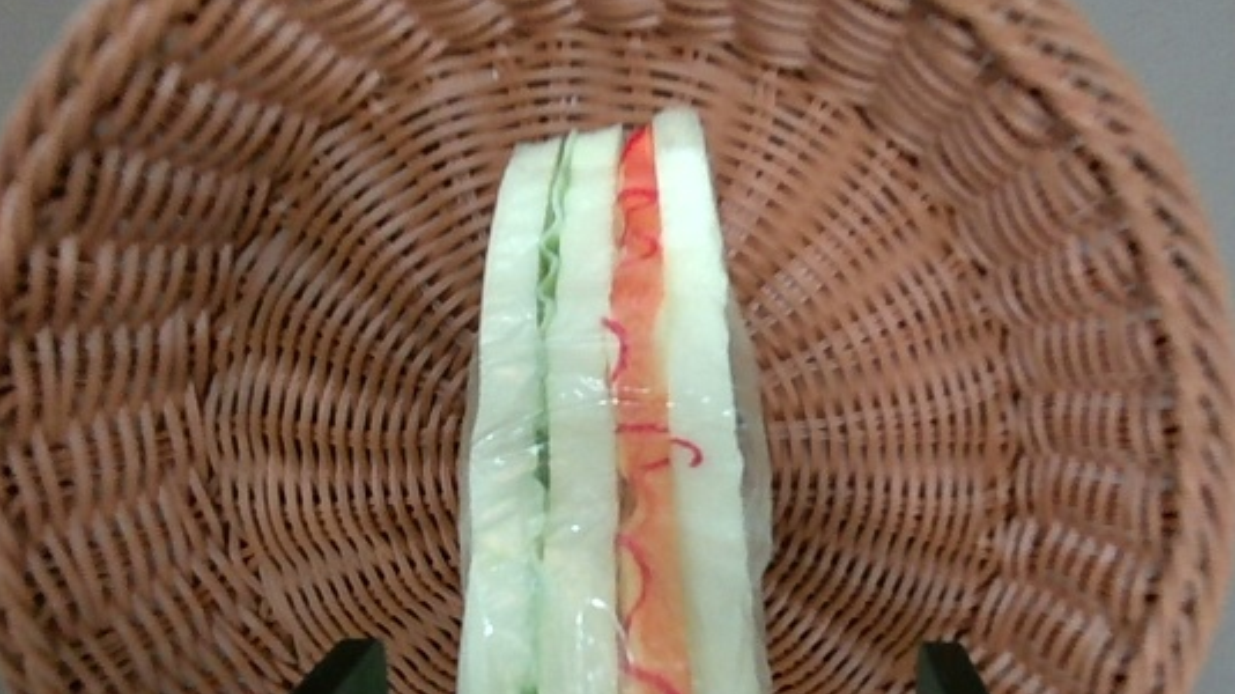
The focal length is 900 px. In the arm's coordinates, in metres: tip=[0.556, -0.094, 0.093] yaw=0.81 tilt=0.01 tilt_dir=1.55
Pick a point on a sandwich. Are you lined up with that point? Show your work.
Sandwich: pixel (609, 519)
Where the gripper would land: (659, 655)
Offset right in the image: about -0.007 m
Offset up in the image: about 0.029 m
Image right, in the arm's axes = (cos(yaw), sin(yaw)) = (cos(0.81), sin(0.81)) = (0.689, 0.724)
Image up, in the arm's axes = (-sin(yaw), cos(yaw)) = (-0.724, 0.689)
Move = offset right * image right + offset up * image up = -0.007 * (0.689, 0.724) + 0.029 * (-0.724, 0.689) = (-0.026, 0.015) m
Target = tip + move = (0.556, -0.094) + (-0.026, 0.015) = (0.530, -0.079) m
Length of the move = sqrt((-0.026)^2 + 0.015^2) = 0.030 m
Lined up (within 0.02 m)? 0.030 >= 0.02, so no
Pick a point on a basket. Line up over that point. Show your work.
Basket: pixel (997, 264)
Where the gripper would land: (659, 655)
Offset right in the image: about 0.084 m
Offset up in the image: about 0.067 m
Image right, in the arm's axes = (cos(yaw), sin(yaw)) = (cos(0.81), sin(0.81)) = (0.689, 0.724)
Image up, in the arm's axes = (-sin(yaw), cos(yaw)) = (-0.724, 0.689)
Move = offset right * image right + offset up * image up = 0.084 * (0.689, 0.724) + 0.067 * (-0.724, 0.689) = (0.009, 0.107) m
Target = tip + move = (0.556, -0.094) + (0.009, 0.107) = (0.565, 0.013) m
Length of the move = sqrt(0.009^2 + 0.107^2) = 0.107 m
Lined up before moving (within 0.02 m)? 0.107 >= 0.02, so no
